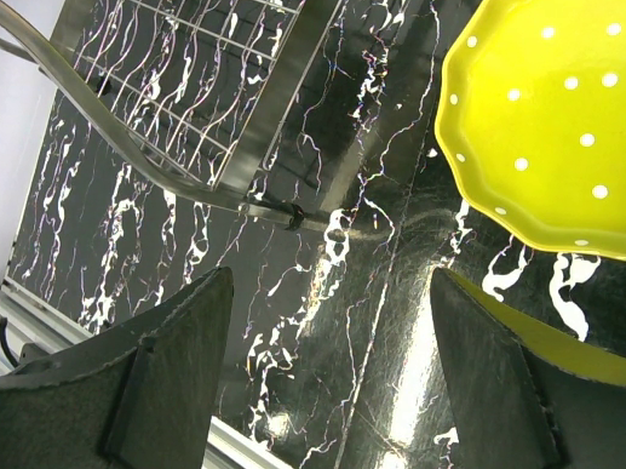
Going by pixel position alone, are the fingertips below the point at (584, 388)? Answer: No.
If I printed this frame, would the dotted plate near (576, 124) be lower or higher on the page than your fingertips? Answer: Higher.
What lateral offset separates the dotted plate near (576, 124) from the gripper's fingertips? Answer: Right by 14.6 centimeters.
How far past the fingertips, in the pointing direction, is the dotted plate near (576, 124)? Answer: 14.1 centimeters.
